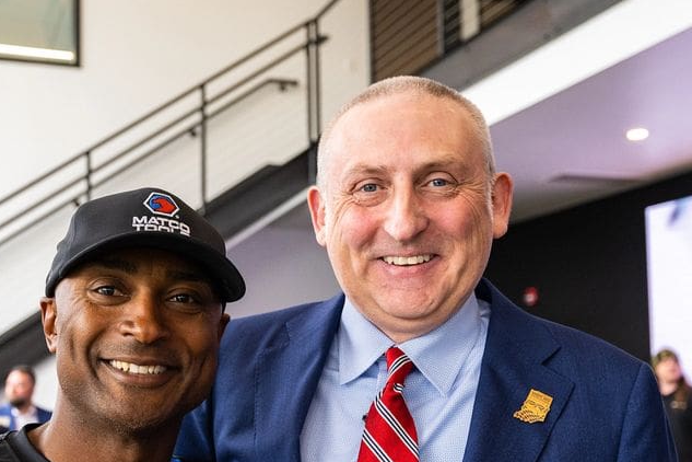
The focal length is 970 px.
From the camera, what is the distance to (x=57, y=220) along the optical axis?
355 inches

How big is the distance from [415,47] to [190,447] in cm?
917

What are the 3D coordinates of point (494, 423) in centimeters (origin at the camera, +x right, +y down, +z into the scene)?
(22, 29, 145)

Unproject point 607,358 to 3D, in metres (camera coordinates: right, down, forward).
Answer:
(0.41, 0.20, 1.51)

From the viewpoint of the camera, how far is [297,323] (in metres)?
1.71

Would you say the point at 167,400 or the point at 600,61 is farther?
the point at 600,61

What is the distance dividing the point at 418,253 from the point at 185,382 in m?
0.42

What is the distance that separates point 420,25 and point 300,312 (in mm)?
9256

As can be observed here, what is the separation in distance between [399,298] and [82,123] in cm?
819

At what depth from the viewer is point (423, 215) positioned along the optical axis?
60.7 inches

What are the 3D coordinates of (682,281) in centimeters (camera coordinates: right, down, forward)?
(256, 39, 747)

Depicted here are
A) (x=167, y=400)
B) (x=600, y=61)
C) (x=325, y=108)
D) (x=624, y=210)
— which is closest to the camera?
(x=167, y=400)

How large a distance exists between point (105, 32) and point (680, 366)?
19.7ft

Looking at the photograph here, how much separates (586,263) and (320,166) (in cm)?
737

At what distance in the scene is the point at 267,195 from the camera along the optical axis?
846 centimetres

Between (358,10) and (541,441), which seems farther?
(358,10)

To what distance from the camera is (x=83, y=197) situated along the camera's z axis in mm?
8996

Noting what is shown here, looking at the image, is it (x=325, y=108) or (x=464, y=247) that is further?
(x=325, y=108)

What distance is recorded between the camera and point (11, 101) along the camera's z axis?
355 inches

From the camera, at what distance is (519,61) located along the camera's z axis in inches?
232

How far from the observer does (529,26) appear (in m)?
5.81

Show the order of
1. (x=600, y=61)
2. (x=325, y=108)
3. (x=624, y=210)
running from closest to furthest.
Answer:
(x=600, y=61)
(x=624, y=210)
(x=325, y=108)

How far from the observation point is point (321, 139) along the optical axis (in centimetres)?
168
